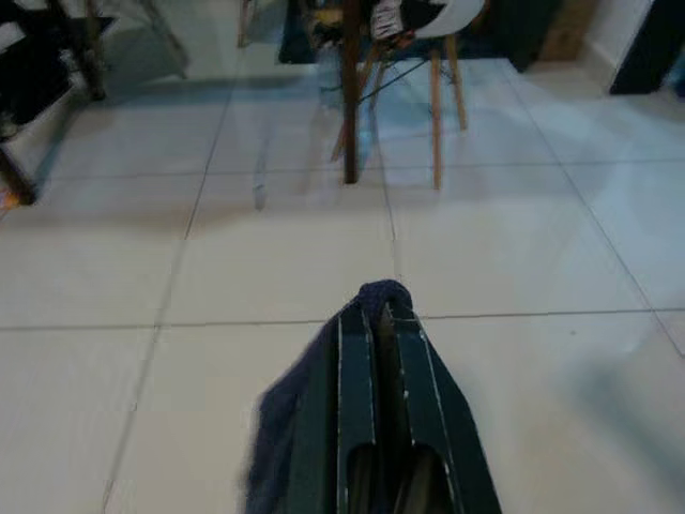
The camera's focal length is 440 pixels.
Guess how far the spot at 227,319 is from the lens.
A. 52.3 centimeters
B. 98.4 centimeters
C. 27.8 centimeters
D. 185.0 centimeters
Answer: B
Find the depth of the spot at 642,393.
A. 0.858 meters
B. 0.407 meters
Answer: A
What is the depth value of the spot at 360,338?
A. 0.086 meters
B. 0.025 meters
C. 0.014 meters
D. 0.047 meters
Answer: A
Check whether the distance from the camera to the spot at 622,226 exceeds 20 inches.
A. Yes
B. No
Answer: A
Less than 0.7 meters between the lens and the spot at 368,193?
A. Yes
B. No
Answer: B
